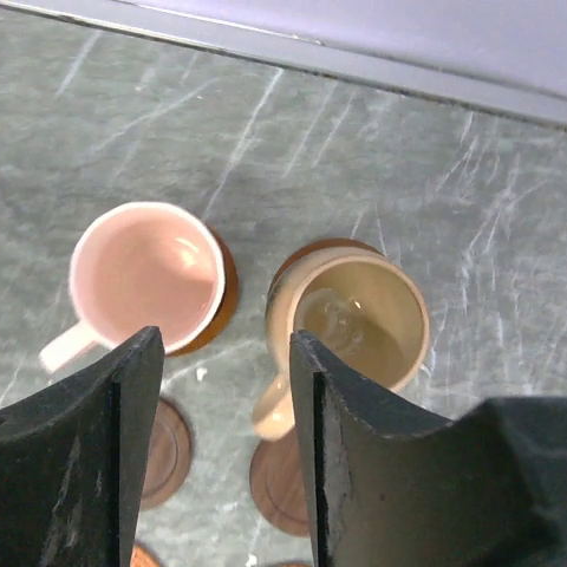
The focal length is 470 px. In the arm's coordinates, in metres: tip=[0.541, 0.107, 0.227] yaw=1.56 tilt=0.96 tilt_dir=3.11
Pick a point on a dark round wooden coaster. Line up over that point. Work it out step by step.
Dark round wooden coaster: at (170, 449)
Where the gripper would land: (232, 323)
Offset right in the picture ≈ -0.046 m
Offset up in the picture ≈ -0.095 m
Picture right, in the arm's axes = (cos(yaw), sin(yaw)) = (cos(1.56), sin(1.56)) = (0.011, 1.000)
Picture up, in the arm's axes = (-sin(yaw), cos(yaw)) = (-1.000, 0.011)
Move = offset right × picture right + offset up × picture up = -0.046 × (0.011, 1.000) + (-0.095) × (-1.000, 0.011) = (0.094, -0.047) m
Target = tip + move = (0.541, 0.107) + (0.094, -0.047) = (0.635, 0.060) m
Distance to move = √(0.094² + (-0.047)²) = 0.105 m
Lined up already (within 0.02 m)? 0.105 ≥ 0.02, so no
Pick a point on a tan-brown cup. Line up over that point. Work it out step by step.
Tan-brown cup: at (344, 294)
Where the gripper would land: (232, 323)
Offset right in the picture ≈ 0.082 m
Offset up in the picture ≈ 0.021 m
Picture right, in the arm's axes = (cos(yaw), sin(yaw)) = (cos(1.56), sin(1.56)) = (0.011, 1.000)
Picture up, in the arm's axes = (-sin(yaw), cos(yaw)) = (-1.000, 0.011)
Move = offset right × picture right + offset up × picture up = 0.082 × (0.011, 1.000) + 0.021 × (-1.000, 0.011) = (-0.020, 0.082) m
Target = tip + move = (0.541, 0.107) + (-0.020, 0.082) = (0.521, 0.189) m
Distance to move = √((-0.020)² + 0.082²) = 0.084 m
Lined up already (within 0.02 m)? 0.084 ≥ 0.02, so no
